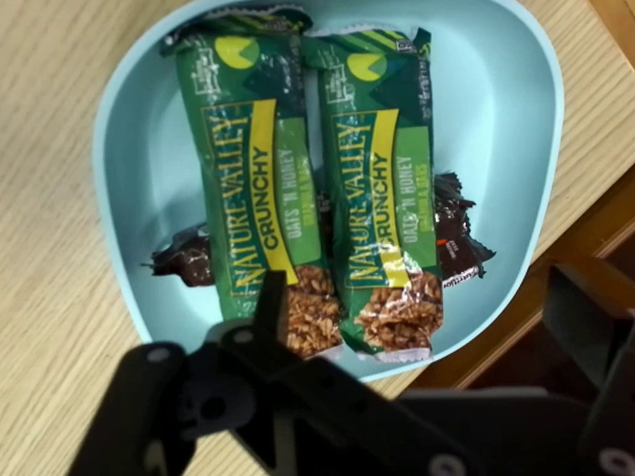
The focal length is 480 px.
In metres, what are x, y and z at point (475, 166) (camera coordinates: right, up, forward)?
(0.077, 0.035, 0.234)

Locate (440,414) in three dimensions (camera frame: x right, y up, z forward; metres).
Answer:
(0.022, -0.032, 0.088)

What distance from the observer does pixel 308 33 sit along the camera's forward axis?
0.589 ft

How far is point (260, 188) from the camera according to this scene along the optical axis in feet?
0.547

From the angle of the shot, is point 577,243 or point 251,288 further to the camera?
point 577,243

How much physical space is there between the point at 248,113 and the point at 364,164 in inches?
1.77

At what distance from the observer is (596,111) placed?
0.237 m

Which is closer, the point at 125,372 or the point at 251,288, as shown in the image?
the point at 125,372

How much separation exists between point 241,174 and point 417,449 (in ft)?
0.372

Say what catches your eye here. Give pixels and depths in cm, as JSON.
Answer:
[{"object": "blue tray", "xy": [487, 112], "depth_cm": 22.0}]

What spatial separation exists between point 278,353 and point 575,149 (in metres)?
0.211

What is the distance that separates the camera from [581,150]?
248 mm

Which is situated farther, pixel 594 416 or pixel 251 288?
pixel 251 288

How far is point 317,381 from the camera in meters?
0.090

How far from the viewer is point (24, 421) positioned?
249 mm

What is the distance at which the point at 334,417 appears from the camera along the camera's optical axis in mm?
81

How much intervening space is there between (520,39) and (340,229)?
0.329 ft

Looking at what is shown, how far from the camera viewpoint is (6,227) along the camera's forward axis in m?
0.197
